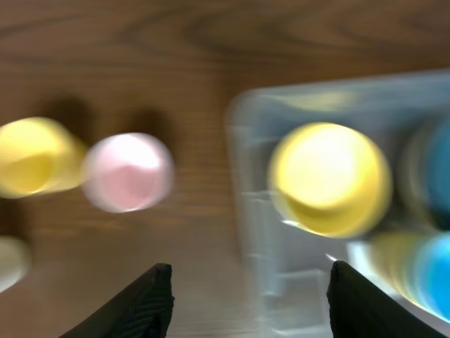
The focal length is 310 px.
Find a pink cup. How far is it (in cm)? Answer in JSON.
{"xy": [127, 164], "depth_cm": 32.7}
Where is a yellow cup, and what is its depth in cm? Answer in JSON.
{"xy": [30, 153], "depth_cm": 33.2}
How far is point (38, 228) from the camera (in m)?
0.371
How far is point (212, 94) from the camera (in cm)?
40.1
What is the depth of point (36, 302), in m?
0.361
